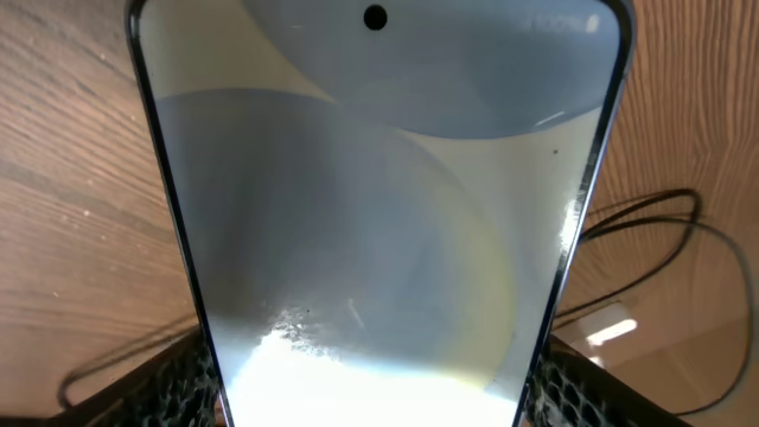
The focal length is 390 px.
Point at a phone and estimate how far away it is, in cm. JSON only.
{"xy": [381, 128], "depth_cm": 6.4}
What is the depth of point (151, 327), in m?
0.276
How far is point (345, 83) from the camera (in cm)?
6.1
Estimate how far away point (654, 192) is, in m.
0.293
